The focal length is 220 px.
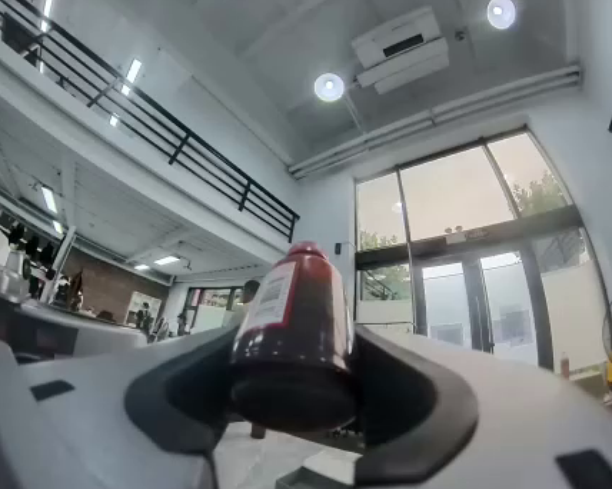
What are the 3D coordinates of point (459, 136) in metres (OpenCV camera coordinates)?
(2.731, -1.832, 3.054)

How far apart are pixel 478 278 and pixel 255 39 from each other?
5403 mm

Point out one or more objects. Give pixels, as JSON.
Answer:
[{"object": "bottle", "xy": [293, 328]}]

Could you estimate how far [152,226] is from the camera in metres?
3.29

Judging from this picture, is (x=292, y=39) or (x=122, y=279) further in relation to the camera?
(x=122, y=279)

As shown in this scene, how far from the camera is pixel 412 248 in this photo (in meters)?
3.14

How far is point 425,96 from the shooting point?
135.18 inches

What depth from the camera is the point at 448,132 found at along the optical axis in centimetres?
303.8

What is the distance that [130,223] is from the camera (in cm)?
324.4

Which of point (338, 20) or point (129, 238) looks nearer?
point (338, 20)

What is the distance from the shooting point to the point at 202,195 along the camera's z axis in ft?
8.32

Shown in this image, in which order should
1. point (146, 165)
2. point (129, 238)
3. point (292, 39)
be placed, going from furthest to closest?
point (129, 238) → point (292, 39) → point (146, 165)

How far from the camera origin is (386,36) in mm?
2310

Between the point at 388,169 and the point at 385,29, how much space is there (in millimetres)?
2500

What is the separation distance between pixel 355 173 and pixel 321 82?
1.91 m

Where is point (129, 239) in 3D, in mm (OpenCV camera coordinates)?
(-3886, -26, 3958)

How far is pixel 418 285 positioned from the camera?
291.2cm

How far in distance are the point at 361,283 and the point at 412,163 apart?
8.059 ft
